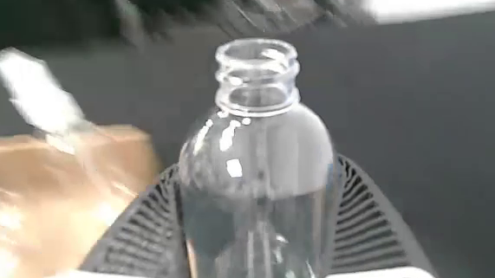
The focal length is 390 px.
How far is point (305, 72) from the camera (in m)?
0.42
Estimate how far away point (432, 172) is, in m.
0.32
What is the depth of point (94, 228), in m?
0.32
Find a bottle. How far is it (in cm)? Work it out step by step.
Pixel: (261, 175)
Opposite edges: (179, 174), (341, 174)
Size in pixels = 341 - 179 = 162 px
Actual size ~ 4.5 cm
Depth = focal length * actual size / size in pixels = 390 * 4.5 / 162 = 10.8 cm
